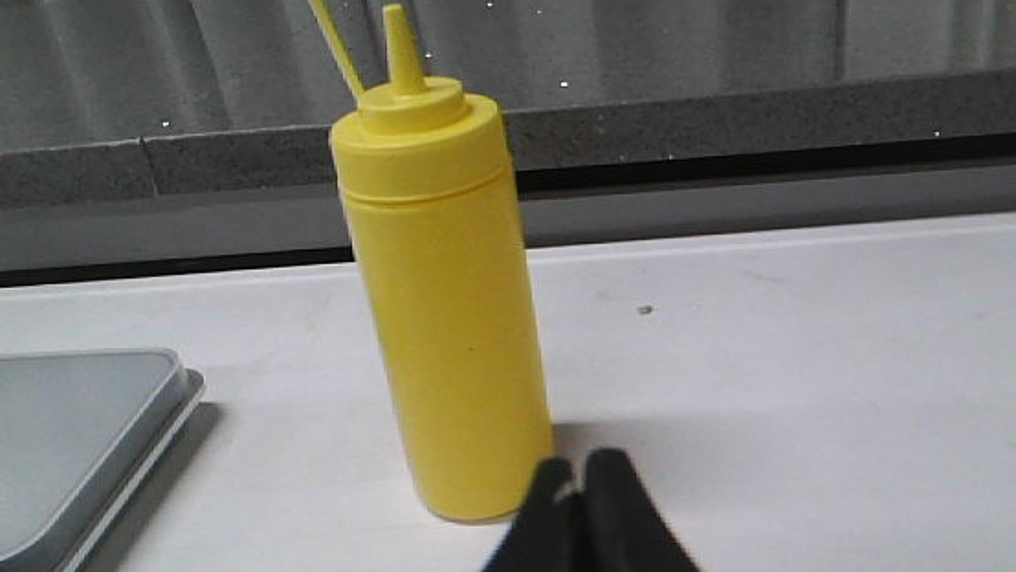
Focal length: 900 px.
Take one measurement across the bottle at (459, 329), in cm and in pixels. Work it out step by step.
Physical size ≈ 20.2 cm
Edge pixels: (388, 7), (500, 515)
Size in the image = sqrt((500 - 388)^2 + (515 - 7)^2) = 520 px
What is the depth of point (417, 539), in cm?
36.8
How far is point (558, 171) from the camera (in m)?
0.60
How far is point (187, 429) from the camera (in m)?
0.45
